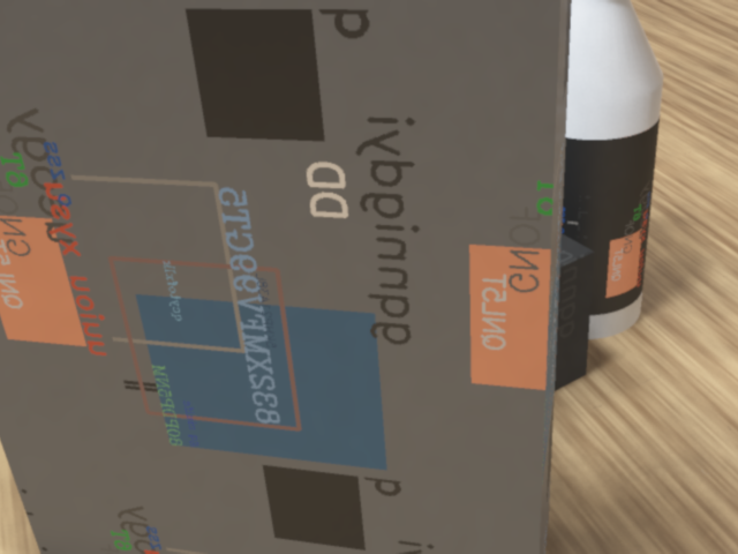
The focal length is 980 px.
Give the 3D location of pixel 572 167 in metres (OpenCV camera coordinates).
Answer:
(0.095, -0.051, 0.457)

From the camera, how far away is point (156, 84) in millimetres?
272

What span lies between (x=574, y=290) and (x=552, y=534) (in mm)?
112

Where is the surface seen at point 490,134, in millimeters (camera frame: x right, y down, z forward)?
(32, -37, 257)

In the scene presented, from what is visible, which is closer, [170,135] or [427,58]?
[427,58]

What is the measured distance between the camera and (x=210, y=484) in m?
0.36

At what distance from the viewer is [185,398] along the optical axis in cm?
33.6

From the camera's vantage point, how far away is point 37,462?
0.37 m

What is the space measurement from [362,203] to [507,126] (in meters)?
0.05

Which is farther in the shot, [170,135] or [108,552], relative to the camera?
[108,552]

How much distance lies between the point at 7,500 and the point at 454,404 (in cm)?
23.4

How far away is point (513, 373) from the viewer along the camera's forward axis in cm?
29.7

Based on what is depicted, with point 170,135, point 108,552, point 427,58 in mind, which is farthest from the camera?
point 108,552

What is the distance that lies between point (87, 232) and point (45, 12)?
0.230 feet

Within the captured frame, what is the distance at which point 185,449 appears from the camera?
34.9 cm

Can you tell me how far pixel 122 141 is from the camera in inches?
11.20

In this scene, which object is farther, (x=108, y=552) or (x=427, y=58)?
(x=108, y=552)

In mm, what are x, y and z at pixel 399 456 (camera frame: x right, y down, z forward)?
(10, 60, 327)

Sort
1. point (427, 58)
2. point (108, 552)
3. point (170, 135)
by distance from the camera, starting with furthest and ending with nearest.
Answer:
point (108, 552)
point (170, 135)
point (427, 58)

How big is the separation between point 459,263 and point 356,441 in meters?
0.08

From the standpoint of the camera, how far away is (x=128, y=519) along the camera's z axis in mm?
379

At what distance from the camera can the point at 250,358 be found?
319 millimetres

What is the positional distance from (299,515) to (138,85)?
0.17 meters
